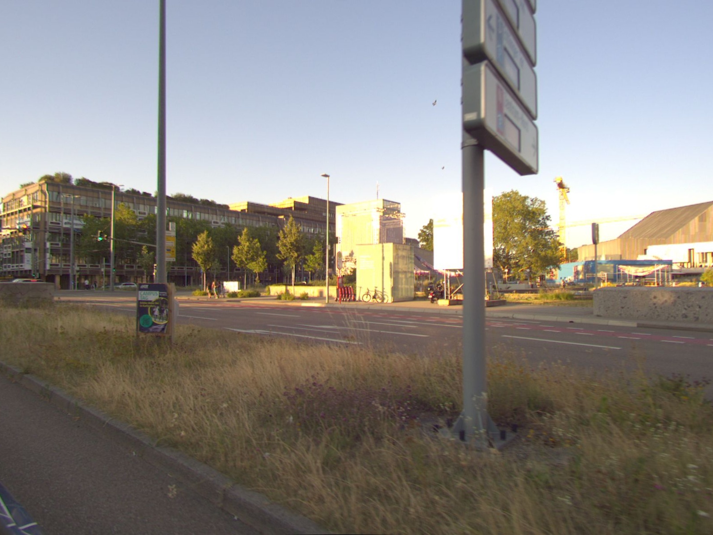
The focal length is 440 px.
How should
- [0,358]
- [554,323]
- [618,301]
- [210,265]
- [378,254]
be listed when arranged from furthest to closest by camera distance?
1. [210,265]
2. [378,254]
3. [618,301]
4. [554,323]
5. [0,358]

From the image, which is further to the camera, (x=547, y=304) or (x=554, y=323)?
(x=547, y=304)

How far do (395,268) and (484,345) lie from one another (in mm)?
21722

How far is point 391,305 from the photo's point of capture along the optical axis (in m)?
30.6

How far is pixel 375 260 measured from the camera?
32.7 metres

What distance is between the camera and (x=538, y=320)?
19.9m

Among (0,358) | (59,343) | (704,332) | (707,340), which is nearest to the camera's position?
(0,358)

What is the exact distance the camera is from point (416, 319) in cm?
1950

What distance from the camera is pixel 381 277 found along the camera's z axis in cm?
3248

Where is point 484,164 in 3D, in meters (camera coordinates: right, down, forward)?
(1.08, -0.85, 3.80)

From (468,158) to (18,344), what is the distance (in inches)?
362

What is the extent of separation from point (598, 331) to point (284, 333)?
33.9 feet

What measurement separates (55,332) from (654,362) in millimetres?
12174

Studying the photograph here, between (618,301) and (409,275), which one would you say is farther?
(409,275)

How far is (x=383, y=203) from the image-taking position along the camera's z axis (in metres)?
66.5

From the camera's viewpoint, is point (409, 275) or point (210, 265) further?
point (210, 265)

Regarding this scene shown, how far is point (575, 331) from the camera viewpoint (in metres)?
14.6

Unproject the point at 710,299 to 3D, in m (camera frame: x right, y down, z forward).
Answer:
(14.40, 1.28, 18.52)

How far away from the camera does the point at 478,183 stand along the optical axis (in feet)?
12.5

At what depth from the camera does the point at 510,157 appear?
164 inches

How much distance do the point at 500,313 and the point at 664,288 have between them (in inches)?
2224

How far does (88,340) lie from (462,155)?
8.01m

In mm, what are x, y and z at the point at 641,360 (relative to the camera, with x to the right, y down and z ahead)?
(5340, 1693, 8497)
